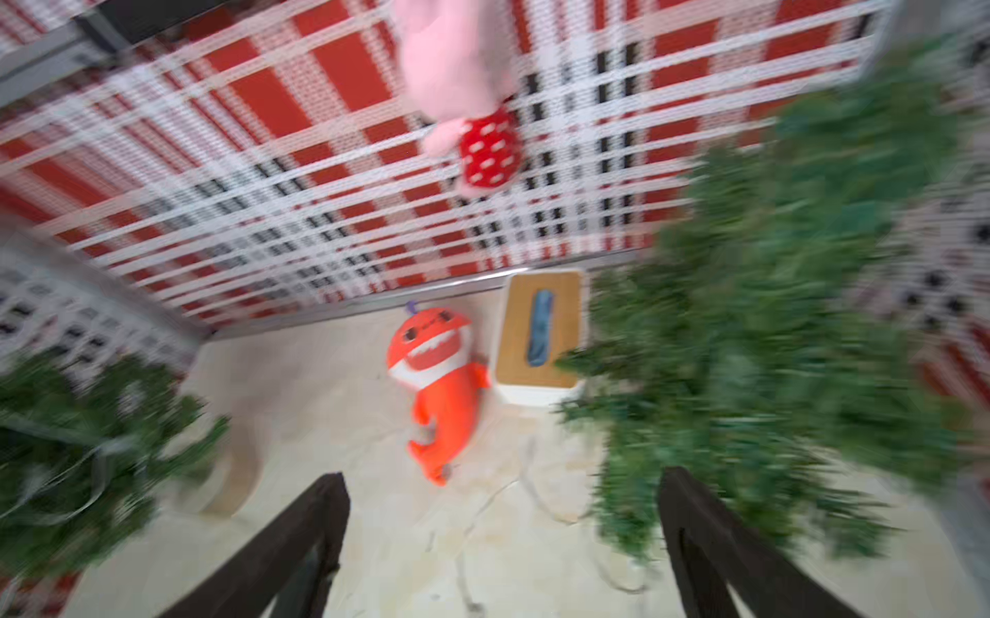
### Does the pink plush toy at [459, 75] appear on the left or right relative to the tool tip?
Left.

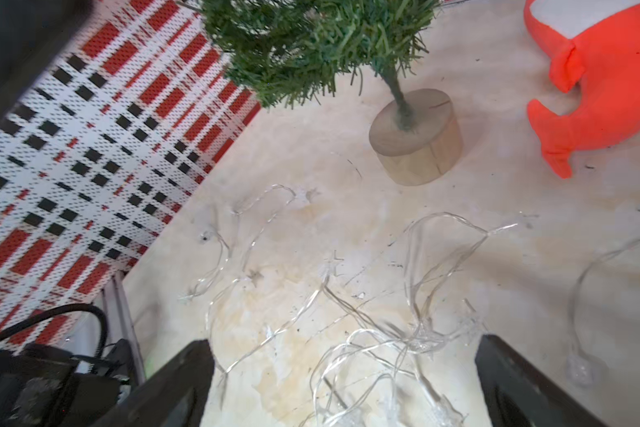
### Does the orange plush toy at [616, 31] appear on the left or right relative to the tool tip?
Right.

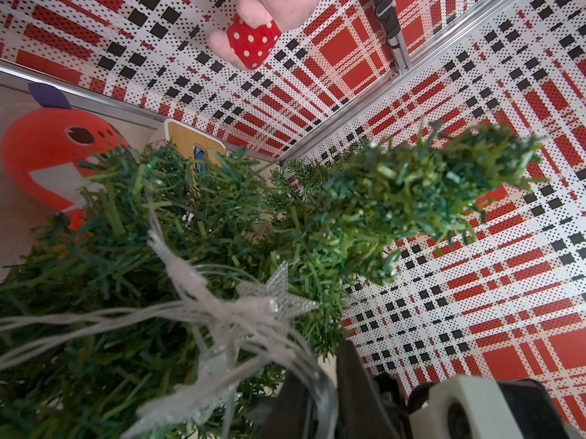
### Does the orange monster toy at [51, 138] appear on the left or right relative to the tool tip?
Left.

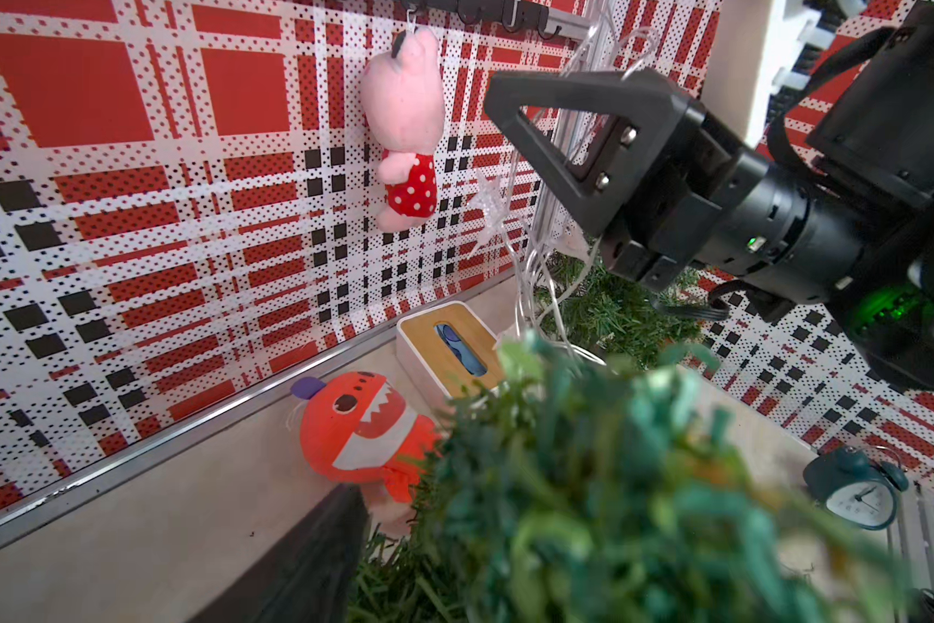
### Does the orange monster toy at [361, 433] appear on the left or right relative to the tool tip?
Left.

